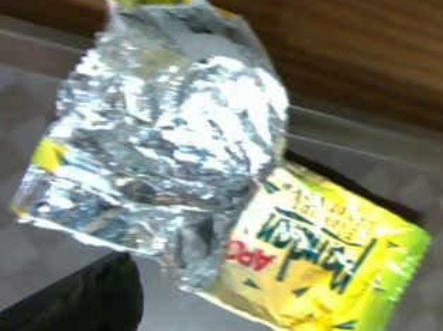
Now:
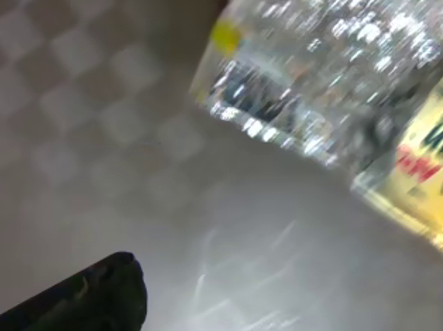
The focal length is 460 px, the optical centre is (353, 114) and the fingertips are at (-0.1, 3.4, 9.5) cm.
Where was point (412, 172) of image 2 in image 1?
[247, 264]
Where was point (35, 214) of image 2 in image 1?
out of view
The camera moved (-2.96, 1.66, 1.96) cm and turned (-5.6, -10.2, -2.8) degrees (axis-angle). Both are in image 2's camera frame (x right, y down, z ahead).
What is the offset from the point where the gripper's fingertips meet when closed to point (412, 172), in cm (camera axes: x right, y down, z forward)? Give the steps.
In image 1: (247, 264)
Lens distortion: small
Without the rotation = (247, 264) rotated by (5.6, 10.2, 2.8) degrees = (327, 209)
Shift in x = 327 - 412 = -85 px
Pixels from centre = 327 - 353 = -26 px
Depth = (focal length * move right - pixels from centre * move ahead) / shift = (460 * (-2.96) - (-26) * 1.96) / (-85) = (-1361.6 - (-50.96)) / (-85) = -1310.64 / (-85) = 15.4 cm
Right of the camera = (x - centre x) * depth / focal length = (412 - 353) * 15.4 / 460 = 2.0 cm
Down from the camera = (y - centre y) * depth / focal length = (172 - 114) * 15.4 / 460 = 1.9 cm
From the fingertips = (right, down, depth) - fingertips = (2.0, 1.9, 15.4) - (-0.1, 3.4, 9.5) = (2.1, -1.5, 5.9) cm
Would closing now pinch that exact spot? no
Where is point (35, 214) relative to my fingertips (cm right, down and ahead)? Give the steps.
In image 1: out of view, so can't triangulate
Depth by eye ≈ 14.8 cm
Right of the camera ≈ -10.4 cm
Down from the camera ≈ 3.3 cm
From the fingertips = (right, down, depth) - fingertips = (-10.4, 3.3, 14.8) - (-0.1, 3.4, 9.5) = (-10.3, -0.1, 5.3) cm
Would closing now pinch that exact spot? no
